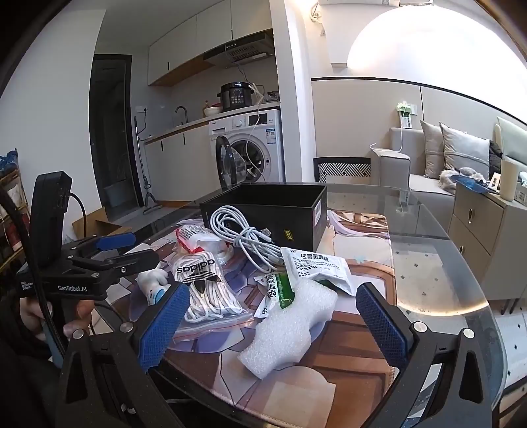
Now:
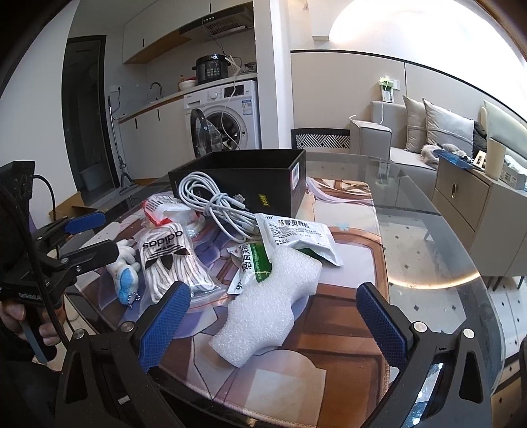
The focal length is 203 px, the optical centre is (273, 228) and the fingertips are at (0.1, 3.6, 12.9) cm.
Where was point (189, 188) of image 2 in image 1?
[220, 220]
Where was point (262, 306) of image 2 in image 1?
[285, 329]
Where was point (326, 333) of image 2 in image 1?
[338, 353]
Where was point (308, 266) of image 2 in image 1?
[326, 296]
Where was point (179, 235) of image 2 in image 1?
[211, 264]
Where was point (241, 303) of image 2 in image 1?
[267, 325]
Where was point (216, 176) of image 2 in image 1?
[245, 211]
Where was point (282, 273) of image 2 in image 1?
[303, 301]
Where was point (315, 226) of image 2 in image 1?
[334, 259]
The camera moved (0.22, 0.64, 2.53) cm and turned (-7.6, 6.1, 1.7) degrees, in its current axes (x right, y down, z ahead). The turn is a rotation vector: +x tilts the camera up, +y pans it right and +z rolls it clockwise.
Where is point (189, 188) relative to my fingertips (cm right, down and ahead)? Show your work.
Match in image 1: (220, 220)
Lens distortion: small
Corrected for the turn = (220, 220) rotated by (7.6, -6.1, -1.7) degrees = (195, 194)
Shift in x = 195 - 189 = 6 px, too small to triangulate
Depth ≈ 23.5 cm
Right of the camera ≈ -10.5 cm
Down from the camera ≈ -4.9 cm
Offset = (right, down, depth) - fingertips = (-10.5, -4.9, 23.5) - (0.1, 3.6, 12.9) = (-10.6, -8.5, 10.6) cm
Would closing now pinch that exact spot? no
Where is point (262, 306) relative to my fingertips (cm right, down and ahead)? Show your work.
Match in image 1: (285, 329)
Lens distortion: too large to triangulate
Depth ≈ 11.9 cm
Right of the camera ≈ -0.7 cm
Down from the camera ≈ 4.9 cm
Offset = (right, down, depth) - fingertips = (-0.7, 4.9, 11.9) - (0.1, 3.6, 12.9) = (-0.8, 1.3, -1.0) cm
Would closing now pinch that exact spot? yes
